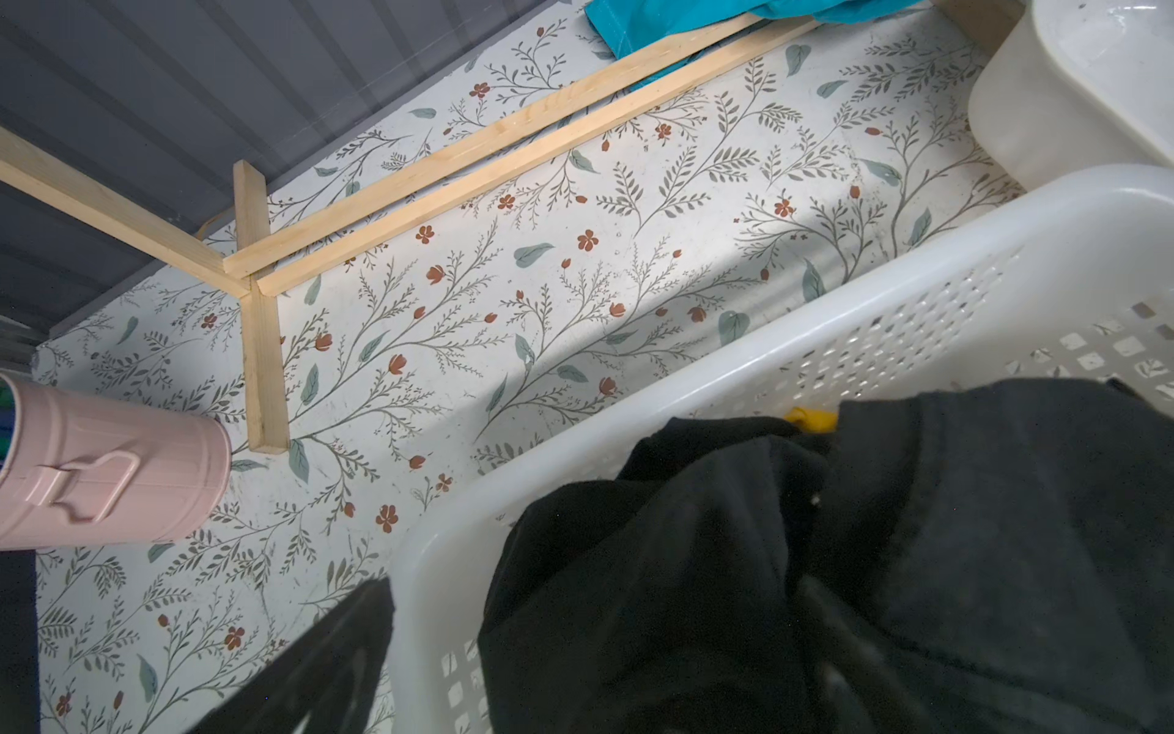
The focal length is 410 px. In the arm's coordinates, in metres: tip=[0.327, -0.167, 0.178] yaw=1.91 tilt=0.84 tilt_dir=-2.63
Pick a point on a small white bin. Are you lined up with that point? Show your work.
Small white bin: pixel (1037, 292)
Spot straight below the gripper: (636, 556)
Offset right in the picture: about 0.191 m
Offset up in the picture: about 0.109 m
Picture right, in the arm's axes = (cos(yaw), sin(yaw)) = (cos(1.91), sin(1.91)) = (-0.333, 0.943)
Picture up, in the arm's axes = (-sin(yaw), cos(yaw)) = (-0.943, -0.333)
Move = offset right * picture right + offset up * picture up = 0.191 * (-0.333, 0.943) + 0.109 * (-0.943, -0.333) = (-0.166, 0.144) m
Target = tip + move = (0.327, -0.167) + (-0.166, 0.144) = (0.161, -0.023) m
Distance to move = sqrt((-0.166)^2 + 0.144^2) = 0.220 m
Lined up (within 0.02 m)? 0.220 >= 0.02, so no
